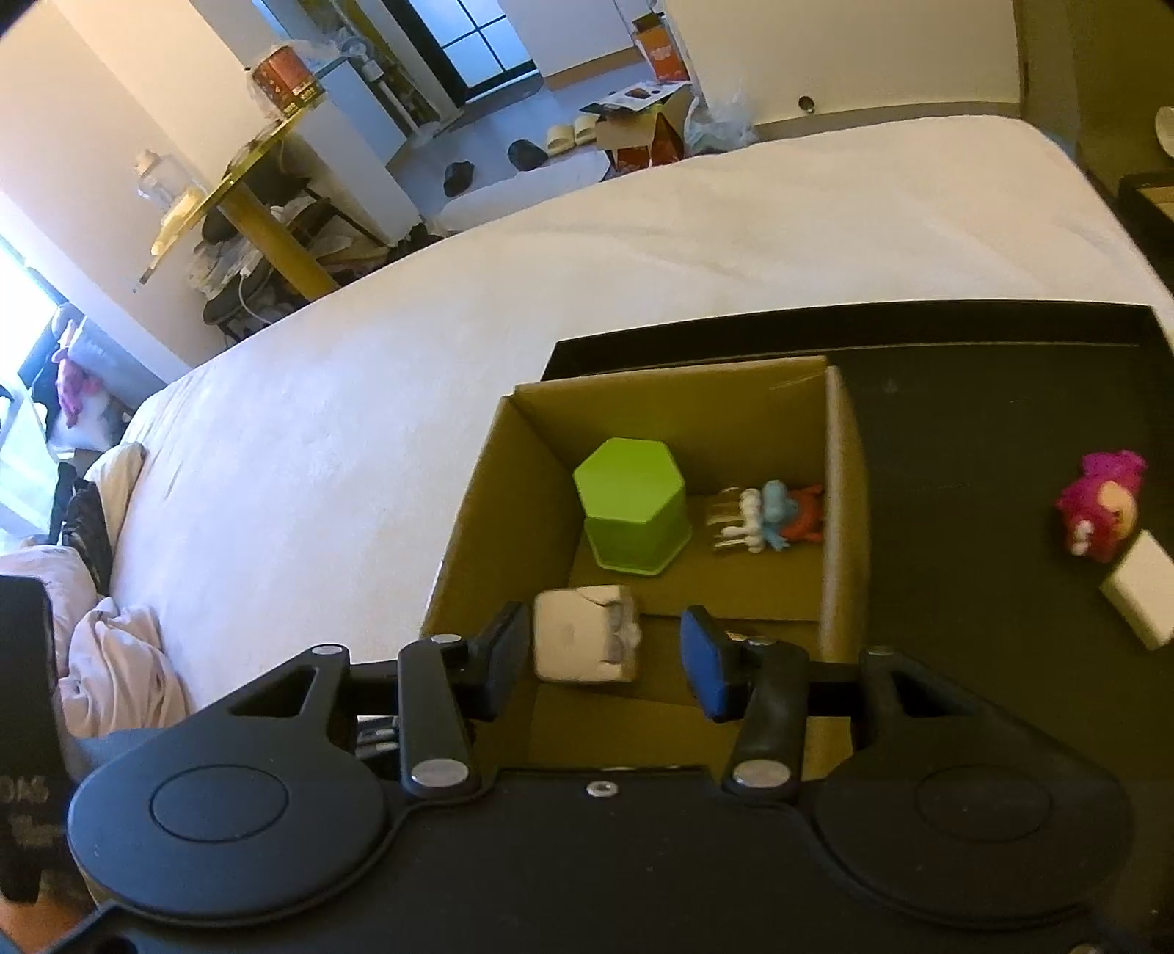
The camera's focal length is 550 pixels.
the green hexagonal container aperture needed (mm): 48
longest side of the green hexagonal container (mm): 71
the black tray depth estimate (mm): 248
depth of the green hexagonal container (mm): 249
